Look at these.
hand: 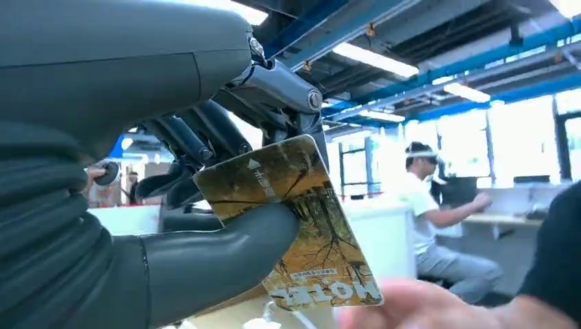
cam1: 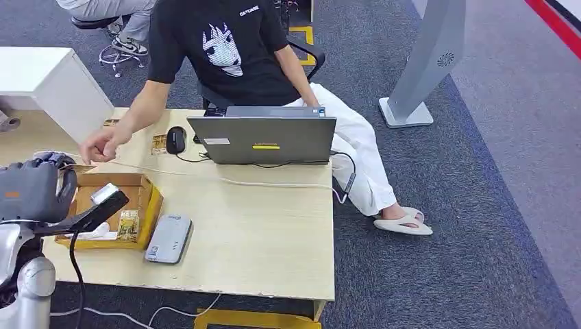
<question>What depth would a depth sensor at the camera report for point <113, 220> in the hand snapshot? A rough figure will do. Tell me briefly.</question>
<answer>I'd say 5 ft.</answer>
